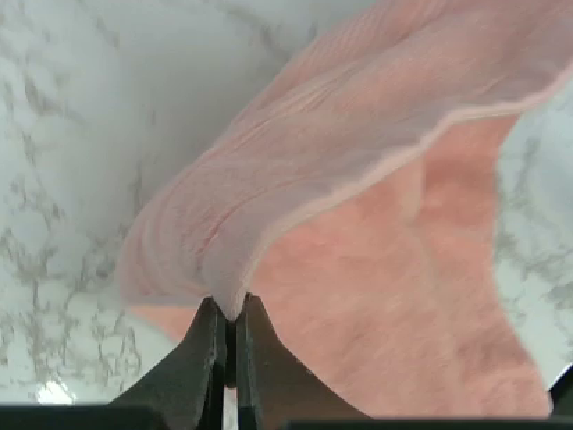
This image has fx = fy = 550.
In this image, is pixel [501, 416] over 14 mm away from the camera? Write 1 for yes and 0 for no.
1
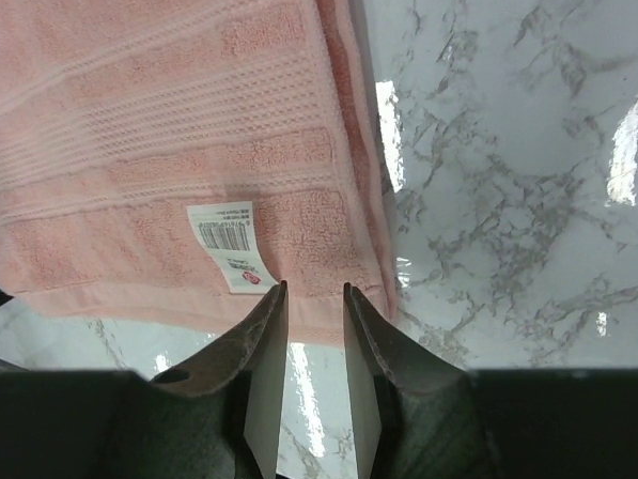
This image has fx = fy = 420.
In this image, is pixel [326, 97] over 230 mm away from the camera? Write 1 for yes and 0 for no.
0
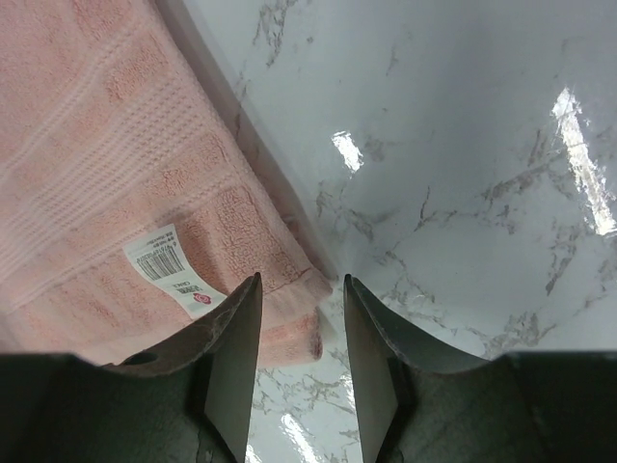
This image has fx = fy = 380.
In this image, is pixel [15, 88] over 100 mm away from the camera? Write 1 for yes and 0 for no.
1
